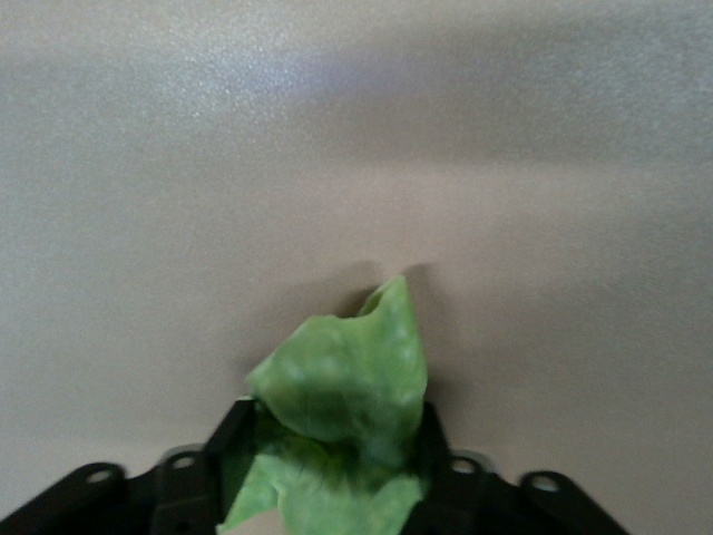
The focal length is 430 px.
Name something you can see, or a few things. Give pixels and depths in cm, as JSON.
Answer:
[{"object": "leaf", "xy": [345, 391], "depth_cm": 12.4}]

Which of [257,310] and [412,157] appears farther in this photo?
[257,310]

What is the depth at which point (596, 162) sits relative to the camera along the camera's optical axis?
0.112m

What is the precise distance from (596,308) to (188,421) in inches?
5.92

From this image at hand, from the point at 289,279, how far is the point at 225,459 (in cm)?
5.6

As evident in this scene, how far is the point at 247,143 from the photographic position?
0.401 feet

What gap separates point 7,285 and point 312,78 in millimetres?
132

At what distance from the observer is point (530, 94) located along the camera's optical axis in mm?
108

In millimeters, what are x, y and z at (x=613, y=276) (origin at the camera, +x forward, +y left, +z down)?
(124, -73, 1)

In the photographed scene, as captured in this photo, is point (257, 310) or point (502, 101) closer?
point (502, 101)

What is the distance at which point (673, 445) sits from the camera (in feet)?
0.469

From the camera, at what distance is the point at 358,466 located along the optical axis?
13.4cm

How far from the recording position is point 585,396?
140mm

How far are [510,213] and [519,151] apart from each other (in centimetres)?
1.7

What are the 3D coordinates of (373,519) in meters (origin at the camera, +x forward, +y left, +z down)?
(0.131, -0.004, 0.075)

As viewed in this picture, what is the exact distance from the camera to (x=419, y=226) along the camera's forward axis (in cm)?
12.5

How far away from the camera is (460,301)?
133mm
